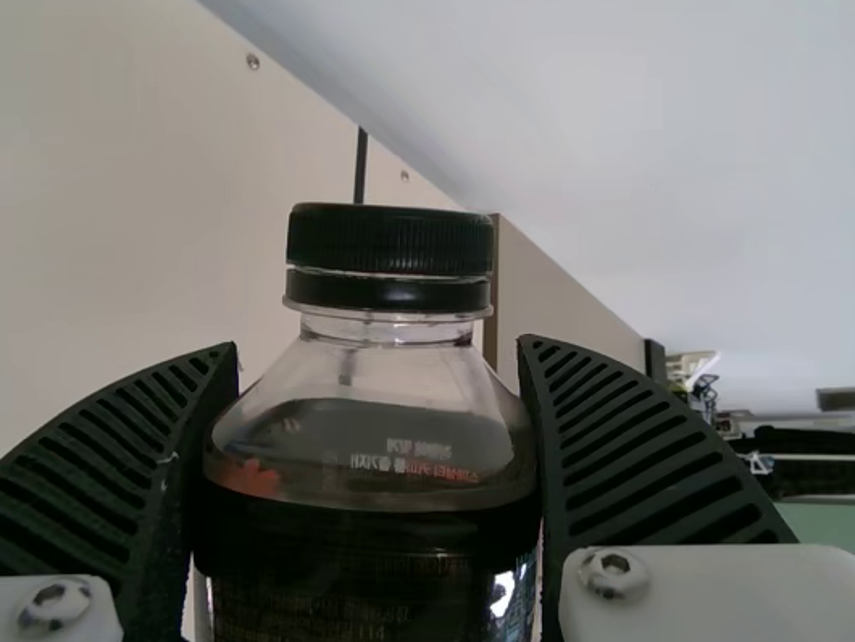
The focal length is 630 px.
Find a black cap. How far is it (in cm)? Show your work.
Position in the image: (378, 258)
Endpoints: (387, 310), (392, 207)
Size in pixels = sqrt((392 - 387)^2 + (310 - 207)^2) = 103 px
Real size: about 1.7 cm
Depth = focal length * real size / size in pixels = 630 * 1.7 / 103 = 10.4 cm
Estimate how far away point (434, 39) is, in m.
0.591
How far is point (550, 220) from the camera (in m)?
0.874
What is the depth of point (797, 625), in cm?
6.0
